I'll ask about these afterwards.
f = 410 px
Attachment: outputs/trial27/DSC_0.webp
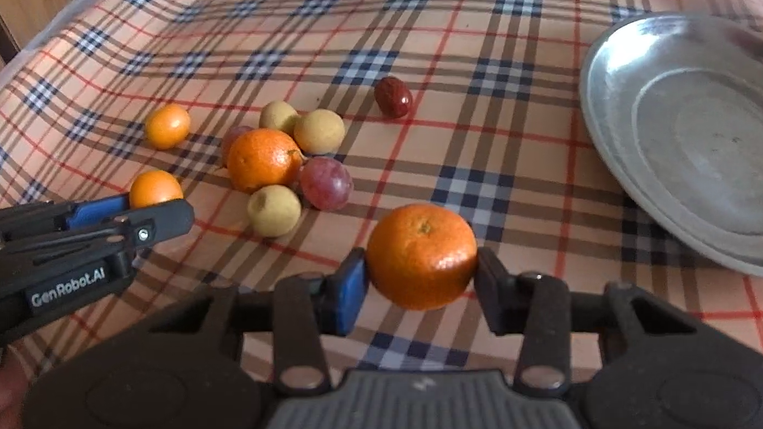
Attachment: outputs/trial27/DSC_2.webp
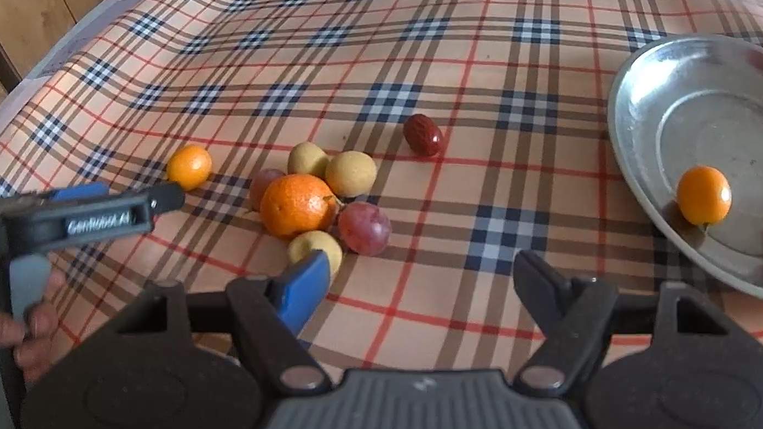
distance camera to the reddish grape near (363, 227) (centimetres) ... 20.6
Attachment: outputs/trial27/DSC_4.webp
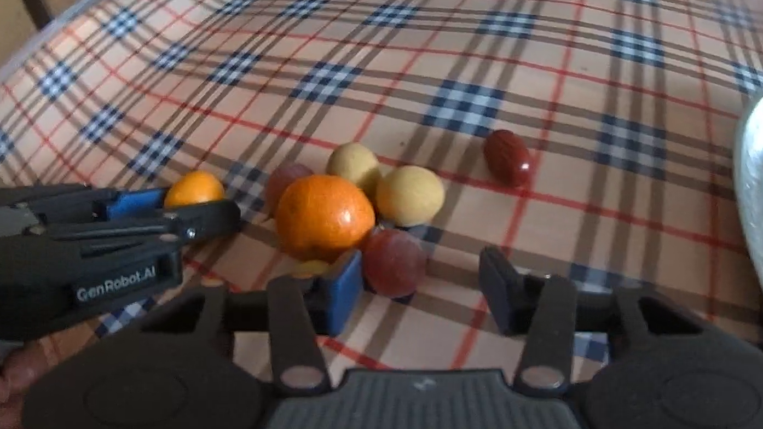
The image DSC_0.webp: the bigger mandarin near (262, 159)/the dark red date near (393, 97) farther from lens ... dark red date
